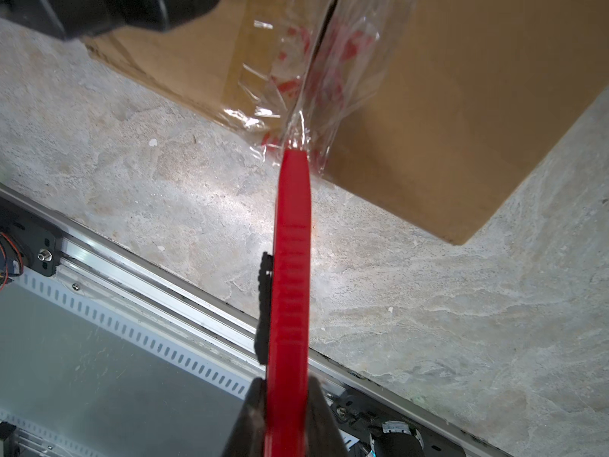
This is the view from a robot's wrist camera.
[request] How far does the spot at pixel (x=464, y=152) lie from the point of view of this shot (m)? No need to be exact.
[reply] ~0.12 m
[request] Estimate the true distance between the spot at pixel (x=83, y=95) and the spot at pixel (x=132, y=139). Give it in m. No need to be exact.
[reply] ~0.05 m
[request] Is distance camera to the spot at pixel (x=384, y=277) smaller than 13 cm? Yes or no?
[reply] no
